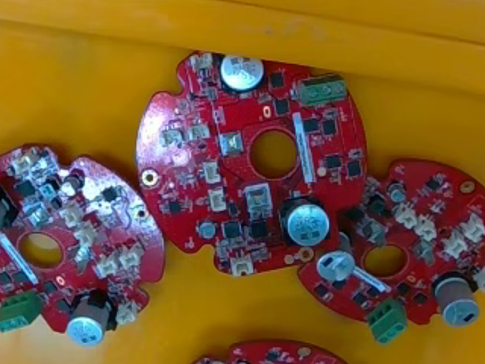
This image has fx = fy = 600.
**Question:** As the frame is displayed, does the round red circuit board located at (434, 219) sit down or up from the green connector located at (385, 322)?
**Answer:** up

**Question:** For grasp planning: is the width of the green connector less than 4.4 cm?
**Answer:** yes

